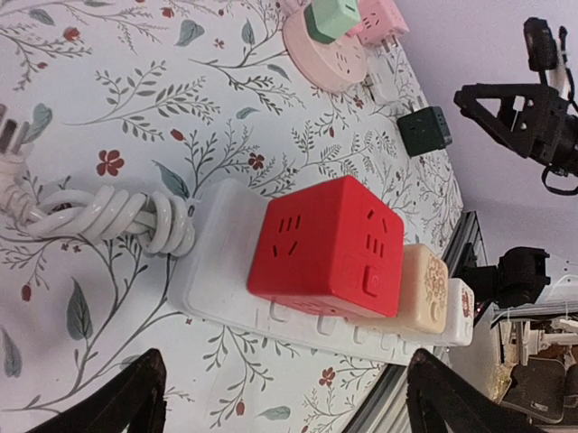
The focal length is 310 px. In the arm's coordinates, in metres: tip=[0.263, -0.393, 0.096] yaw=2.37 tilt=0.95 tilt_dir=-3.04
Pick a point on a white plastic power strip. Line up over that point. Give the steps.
White plastic power strip: pixel (208, 288)
Where the gripper would land: (177, 332)
Offset right in the picture ≈ 0.004 m
Offset up in the picture ≈ 0.028 m
Picture right, in the arm's axes = (cos(yaw), sin(yaw)) = (cos(2.37), sin(2.37)) = (-0.717, 0.697)
Picture up, in the arm's axes = (-sin(yaw), cos(yaw)) = (-0.697, -0.717)
Move = offset right × picture right + offset up × picture up = 0.004 × (-0.717, 0.697) + 0.028 × (-0.697, -0.717) = (-0.022, -0.017) m
New position = tip + move = (0.263, -0.393) + (-0.022, -0.017) = (0.241, -0.410) m
Distance to move = √((-0.022)² + (-0.017)²) = 0.028 m
Lined up before moving (within 0.02 m)? 0.028 ≥ 0.02, so no
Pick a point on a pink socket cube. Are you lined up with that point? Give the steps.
Pink socket cube: pixel (382, 20)
Where the gripper would land: (177, 332)
Offset right in the picture ≈ 0.206 m
Offset up in the picture ≈ 0.358 m
Picture right, in the arm's axes = (cos(yaw), sin(yaw)) = (cos(2.37), sin(2.37)) = (-0.717, 0.697)
Picture up, in the arm's axes = (-sin(yaw), cos(yaw)) = (-0.697, -0.717)
Move = offset right × picture right + offset up × picture up = 0.206 × (-0.717, 0.697) + 0.358 × (-0.697, -0.717) = (-0.397, -0.113) m
New position = tip + move = (0.263, -0.393) + (-0.397, -0.113) = (-0.134, -0.506) m
Distance to move = √((-0.397)² + (-0.113)²) = 0.413 m
Lined up (within 0.02 m)? 0.413 ≥ 0.02, so no
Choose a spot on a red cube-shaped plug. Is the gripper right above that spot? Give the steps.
Red cube-shaped plug: pixel (328, 259)
Where the gripper would land: (177, 332)
Offset right in the picture ≈ 0.030 m
Offset up in the picture ≈ 0.041 m
Picture right, in the arm's axes = (cos(yaw), sin(yaw)) = (cos(2.37), sin(2.37)) = (-0.717, 0.697)
Picture up, in the arm's axes = (-sin(yaw), cos(yaw)) = (-0.697, -0.717)
Move = offset right × picture right + offset up × picture up = 0.030 × (-0.717, 0.697) + 0.041 × (-0.697, -0.717) = (-0.050, -0.008) m
New position = tip + move = (0.263, -0.393) + (-0.050, -0.008) = (0.213, -0.401) m
Distance to move = √((-0.050)² + (-0.008)²) = 0.051 m
Lined up (within 0.02 m)? 0.051 ≥ 0.02, so no
